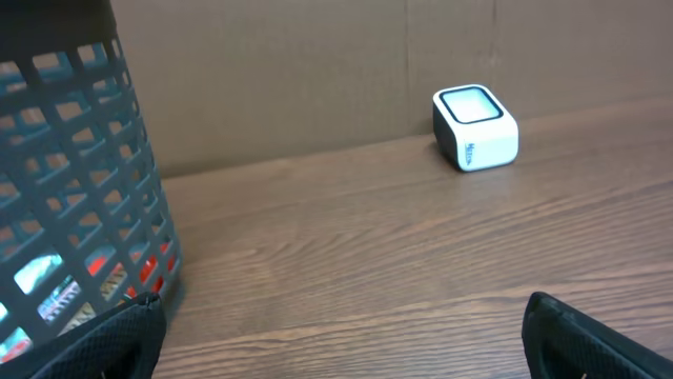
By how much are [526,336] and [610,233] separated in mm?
346

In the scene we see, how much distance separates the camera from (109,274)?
0.767 feet

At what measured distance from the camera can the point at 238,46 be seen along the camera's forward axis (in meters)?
0.550

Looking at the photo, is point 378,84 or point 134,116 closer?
point 134,116

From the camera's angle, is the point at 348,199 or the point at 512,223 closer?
the point at 512,223

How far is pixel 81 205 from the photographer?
0.211m

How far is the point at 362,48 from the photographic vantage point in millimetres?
559

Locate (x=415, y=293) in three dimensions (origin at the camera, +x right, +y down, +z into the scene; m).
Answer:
(0.072, 0.094, 0.312)

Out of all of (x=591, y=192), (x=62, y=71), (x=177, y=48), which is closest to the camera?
(x=62, y=71)

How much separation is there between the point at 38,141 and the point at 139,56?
442 mm

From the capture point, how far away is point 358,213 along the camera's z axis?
1.440 feet

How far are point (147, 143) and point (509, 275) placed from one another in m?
0.342

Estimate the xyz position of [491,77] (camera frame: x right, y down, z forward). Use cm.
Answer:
(26.8, -19.6, 59.2)

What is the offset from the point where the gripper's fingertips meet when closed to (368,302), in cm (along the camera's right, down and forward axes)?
(2.9, 6.8, 21.5)

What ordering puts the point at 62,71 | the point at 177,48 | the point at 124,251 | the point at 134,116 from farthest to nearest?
1. the point at 177,48
2. the point at 134,116
3. the point at 124,251
4. the point at 62,71

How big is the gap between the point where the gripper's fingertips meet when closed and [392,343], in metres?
0.202

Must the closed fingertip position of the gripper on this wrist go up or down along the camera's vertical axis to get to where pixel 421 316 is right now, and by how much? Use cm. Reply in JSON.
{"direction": "down", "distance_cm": 7.4}

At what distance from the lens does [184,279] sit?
37.6 centimetres

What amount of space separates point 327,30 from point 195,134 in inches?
11.65

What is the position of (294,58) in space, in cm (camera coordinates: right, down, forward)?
(-7.0, -21.6, 56.1)

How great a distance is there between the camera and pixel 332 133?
62.6 centimetres

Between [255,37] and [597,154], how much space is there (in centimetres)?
53.8

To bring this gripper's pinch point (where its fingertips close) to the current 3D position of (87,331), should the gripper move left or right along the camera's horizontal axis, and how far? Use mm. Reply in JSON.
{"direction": "left", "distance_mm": 48}

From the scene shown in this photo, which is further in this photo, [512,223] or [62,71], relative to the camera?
[512,223]

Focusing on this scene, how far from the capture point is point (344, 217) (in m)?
0.434

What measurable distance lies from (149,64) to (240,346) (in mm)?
486

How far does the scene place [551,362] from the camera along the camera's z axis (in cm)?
7.0
